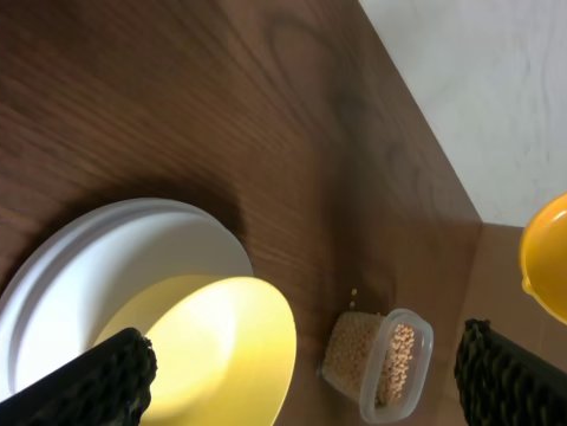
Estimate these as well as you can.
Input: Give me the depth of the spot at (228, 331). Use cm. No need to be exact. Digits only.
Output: 25
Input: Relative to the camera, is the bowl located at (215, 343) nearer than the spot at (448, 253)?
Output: Yes
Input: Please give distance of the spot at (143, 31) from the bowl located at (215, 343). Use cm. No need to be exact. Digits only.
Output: 19
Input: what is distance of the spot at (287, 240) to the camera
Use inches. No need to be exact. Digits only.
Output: 14
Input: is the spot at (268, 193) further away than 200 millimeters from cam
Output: Yes
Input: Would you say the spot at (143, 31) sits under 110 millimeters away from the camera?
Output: No
